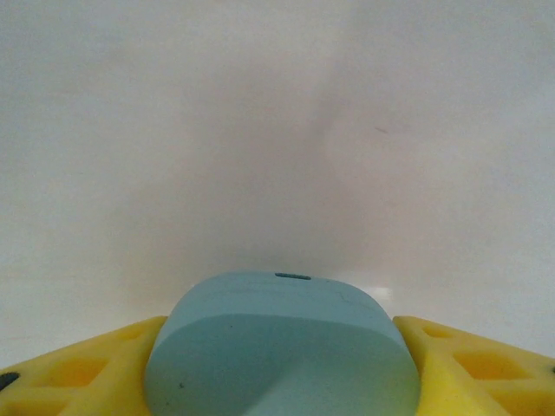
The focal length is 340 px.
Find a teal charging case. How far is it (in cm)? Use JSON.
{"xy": [255, 342], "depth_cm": 6.6}
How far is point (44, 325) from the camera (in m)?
0.104
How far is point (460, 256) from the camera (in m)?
0.116
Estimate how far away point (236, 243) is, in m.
0.104
